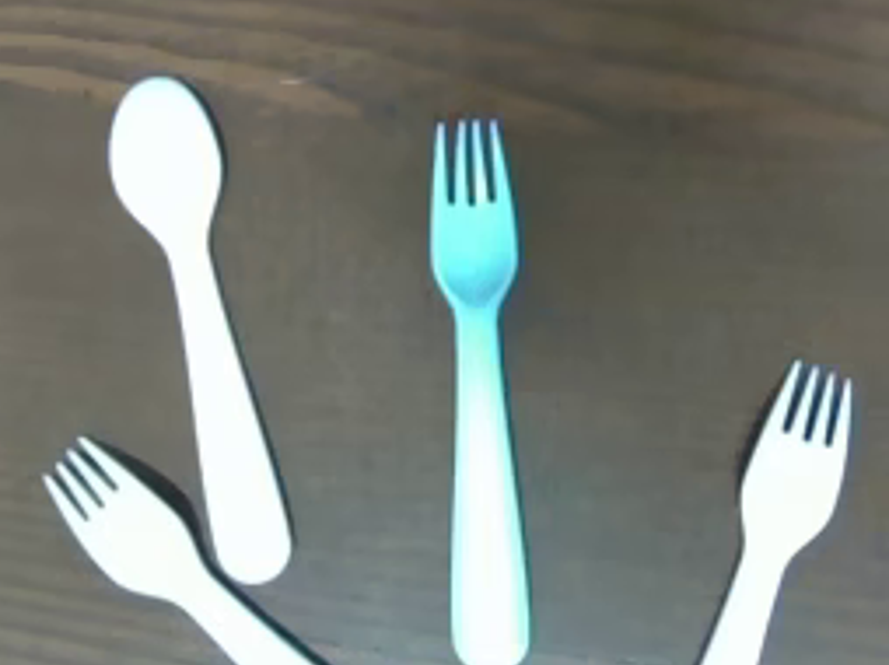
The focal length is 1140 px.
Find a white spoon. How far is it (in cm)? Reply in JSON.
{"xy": [162, 152], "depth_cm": 35.2}
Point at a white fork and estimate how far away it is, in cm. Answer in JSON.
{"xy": [792, 477], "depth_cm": 32.4}
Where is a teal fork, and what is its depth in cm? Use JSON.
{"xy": [474, 218], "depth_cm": 34.0}
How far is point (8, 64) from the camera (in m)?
0.363
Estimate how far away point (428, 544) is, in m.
0.335
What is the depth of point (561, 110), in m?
0.349
